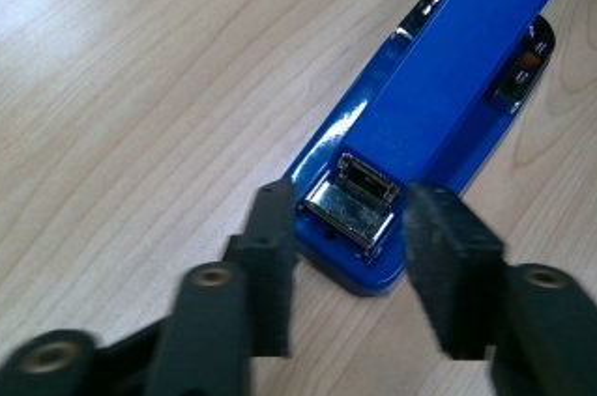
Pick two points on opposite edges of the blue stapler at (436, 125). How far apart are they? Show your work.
Physical size ≈ 5.2 cm
Edges: (362, 71), (483, 159)
Apparent size = √((483 - 362)² + (159 - 71)²) = 150 px
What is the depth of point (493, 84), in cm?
14.5
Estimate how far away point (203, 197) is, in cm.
13.8
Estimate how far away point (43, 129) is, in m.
0.143
